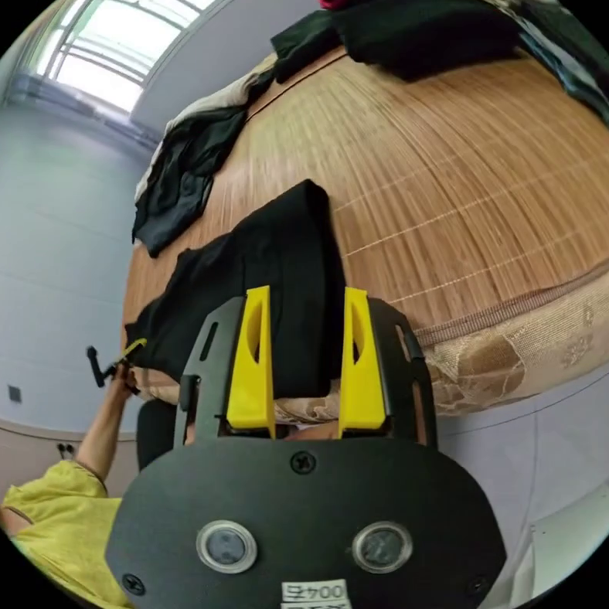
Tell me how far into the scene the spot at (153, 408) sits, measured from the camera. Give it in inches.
20.3 inches
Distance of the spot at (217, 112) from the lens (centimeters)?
53.5 centimeters
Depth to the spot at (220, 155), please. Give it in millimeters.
550 millimeters
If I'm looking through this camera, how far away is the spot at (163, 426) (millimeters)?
479 millimeters
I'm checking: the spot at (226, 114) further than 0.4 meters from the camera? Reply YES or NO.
YES
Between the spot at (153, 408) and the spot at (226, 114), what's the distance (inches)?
38.4 inches
